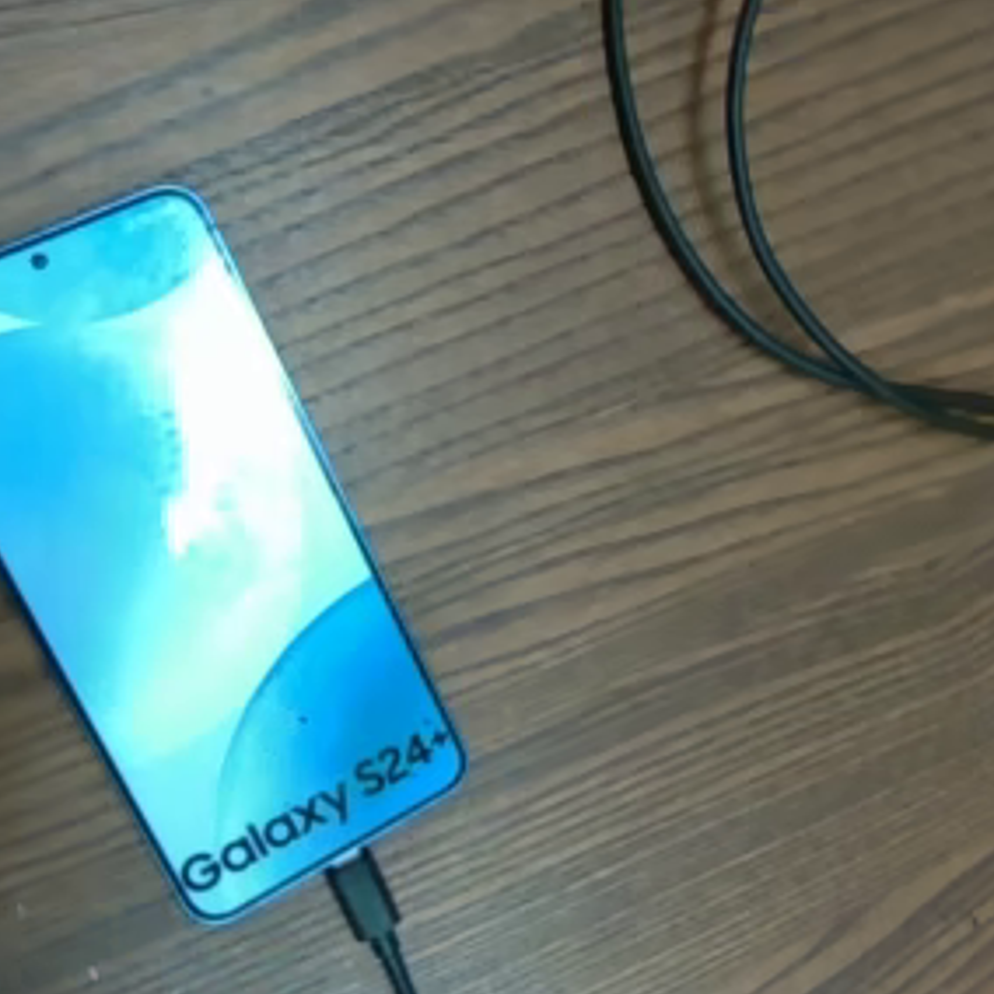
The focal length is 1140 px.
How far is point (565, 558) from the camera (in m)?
0.300
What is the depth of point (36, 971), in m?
0.259
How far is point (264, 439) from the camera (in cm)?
26.3
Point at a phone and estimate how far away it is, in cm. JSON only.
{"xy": [78, 355], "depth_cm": 24.8}
